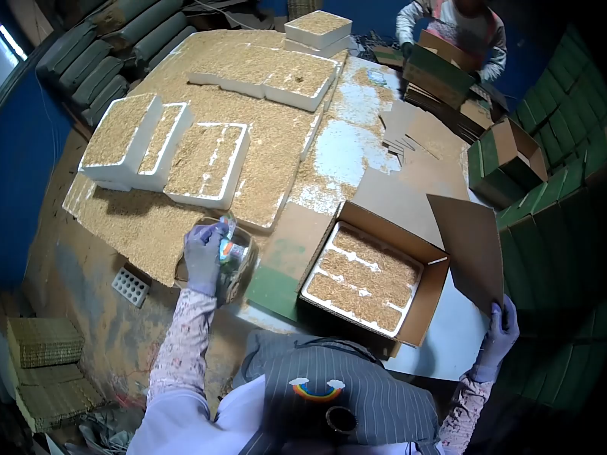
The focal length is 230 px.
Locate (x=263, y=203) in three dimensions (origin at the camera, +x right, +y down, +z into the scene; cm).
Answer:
(-10.4, -6.4, 60.4)

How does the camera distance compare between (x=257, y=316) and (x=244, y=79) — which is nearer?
(x=257, y=316)

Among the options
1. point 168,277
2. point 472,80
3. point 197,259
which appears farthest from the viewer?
point 472,80

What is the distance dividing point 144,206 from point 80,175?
1.556 ft

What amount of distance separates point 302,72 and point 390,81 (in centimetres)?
45.7

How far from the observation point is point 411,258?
1.637 ft

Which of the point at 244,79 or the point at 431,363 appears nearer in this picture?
the point at 431,363

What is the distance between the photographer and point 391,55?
55.57 inches

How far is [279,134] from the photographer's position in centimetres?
66.9

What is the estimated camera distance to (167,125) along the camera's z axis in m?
0.51

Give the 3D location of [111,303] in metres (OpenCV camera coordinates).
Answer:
(-1.464, 0.610, 1.279)

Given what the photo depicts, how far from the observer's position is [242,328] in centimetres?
137.2

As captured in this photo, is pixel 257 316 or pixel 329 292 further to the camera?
pixel 257 316

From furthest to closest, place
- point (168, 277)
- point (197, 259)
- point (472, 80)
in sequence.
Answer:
point (472, 80) → point (168, 277) → point (197, 259)

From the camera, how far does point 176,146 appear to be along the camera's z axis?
1.765 ft

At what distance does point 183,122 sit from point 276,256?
0.46 meters

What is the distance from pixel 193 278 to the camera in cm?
35.9

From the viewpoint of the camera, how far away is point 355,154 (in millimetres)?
734

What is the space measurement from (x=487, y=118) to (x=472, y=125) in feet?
0.43

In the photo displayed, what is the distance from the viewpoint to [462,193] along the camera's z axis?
68.2 centimetres

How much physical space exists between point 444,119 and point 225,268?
3.164 ft

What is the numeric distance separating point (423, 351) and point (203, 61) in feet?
4.19

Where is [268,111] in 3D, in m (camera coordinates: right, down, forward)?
(-0.108, -0.382, 0.694)
